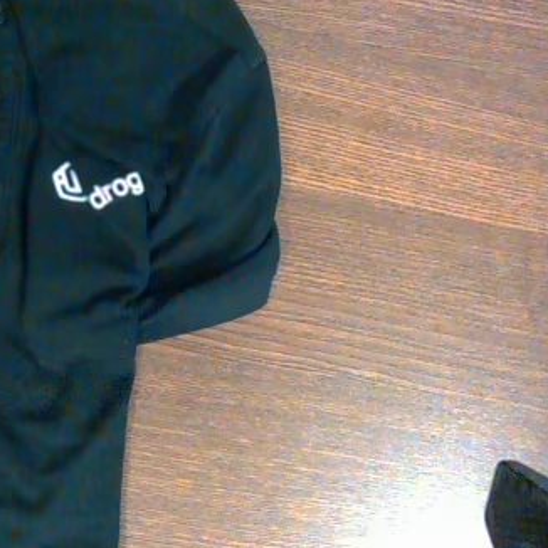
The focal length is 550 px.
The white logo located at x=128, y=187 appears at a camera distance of 29 cm.
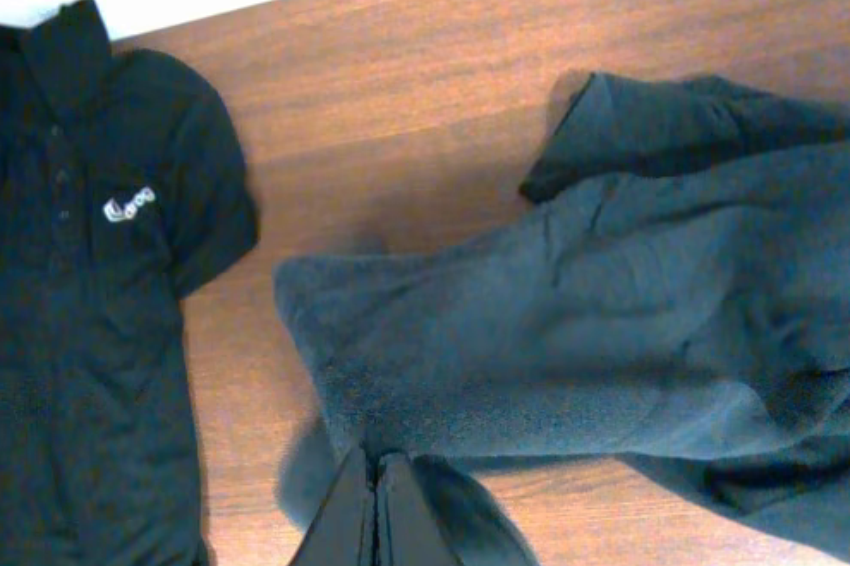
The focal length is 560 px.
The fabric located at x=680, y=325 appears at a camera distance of 34 cm.
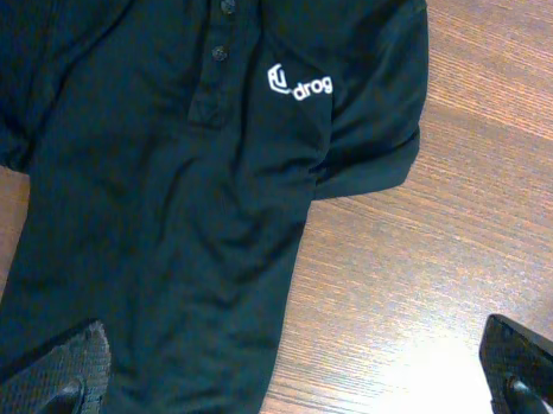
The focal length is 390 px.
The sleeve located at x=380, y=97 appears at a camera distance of 29 cm.
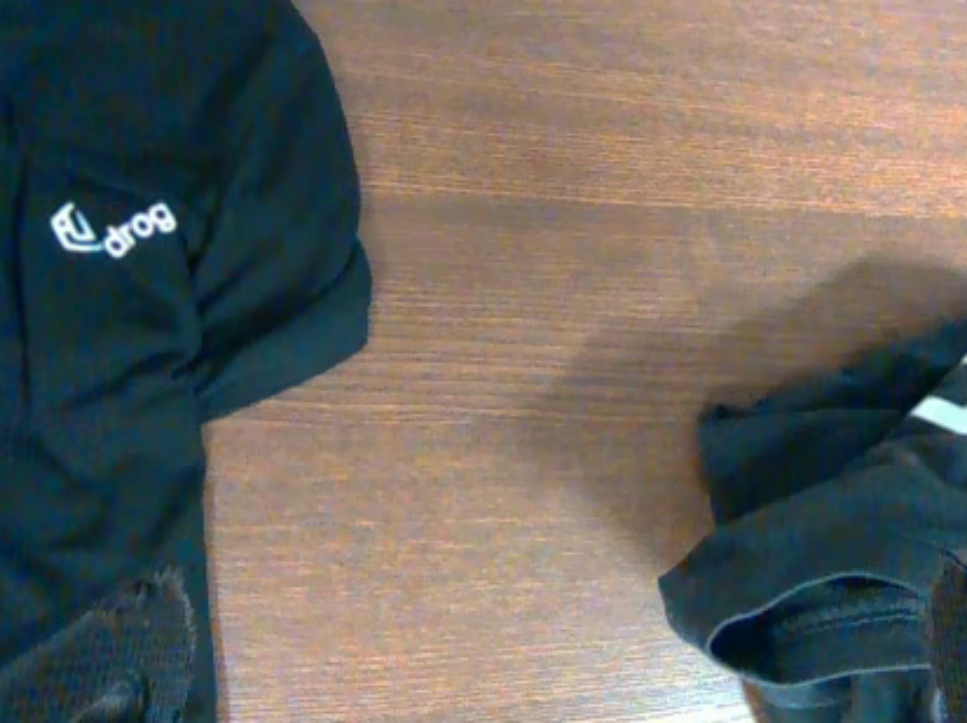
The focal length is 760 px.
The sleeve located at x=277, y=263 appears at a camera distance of 32 cm.
